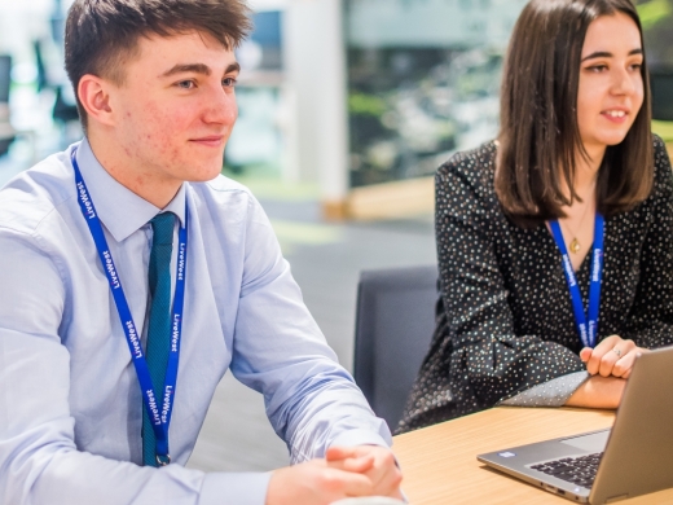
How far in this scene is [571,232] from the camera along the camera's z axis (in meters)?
2.11

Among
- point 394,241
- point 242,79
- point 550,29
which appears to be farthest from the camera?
point 242,79

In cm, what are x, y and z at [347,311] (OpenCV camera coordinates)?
(6, 33, 547)

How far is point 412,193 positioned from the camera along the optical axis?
28.2 feet

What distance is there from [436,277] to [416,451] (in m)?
0.74

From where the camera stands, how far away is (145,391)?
4.55ft

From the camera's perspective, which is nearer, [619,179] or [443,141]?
[619,179]

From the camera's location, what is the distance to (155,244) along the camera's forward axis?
4.75 feet

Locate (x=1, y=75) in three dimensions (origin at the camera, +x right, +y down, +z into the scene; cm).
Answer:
(-282, -149, 811)

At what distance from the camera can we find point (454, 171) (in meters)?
2.11

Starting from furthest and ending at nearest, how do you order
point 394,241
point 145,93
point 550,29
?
1. point 394,241
2. point 550,29
3. point 145,93

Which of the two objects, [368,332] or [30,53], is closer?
[368,332]

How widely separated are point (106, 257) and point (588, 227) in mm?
1145

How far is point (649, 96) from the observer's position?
2152 mm

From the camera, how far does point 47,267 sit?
129 centimetres

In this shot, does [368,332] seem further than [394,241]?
No

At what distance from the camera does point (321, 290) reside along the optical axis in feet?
19.7

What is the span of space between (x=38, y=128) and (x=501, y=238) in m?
9.26

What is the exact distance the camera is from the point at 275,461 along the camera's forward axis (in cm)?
346

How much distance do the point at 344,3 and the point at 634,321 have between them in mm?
6339

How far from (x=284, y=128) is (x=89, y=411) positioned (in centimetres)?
953

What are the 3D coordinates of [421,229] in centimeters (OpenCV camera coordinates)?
(69, -19, 806)

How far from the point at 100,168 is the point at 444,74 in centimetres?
672
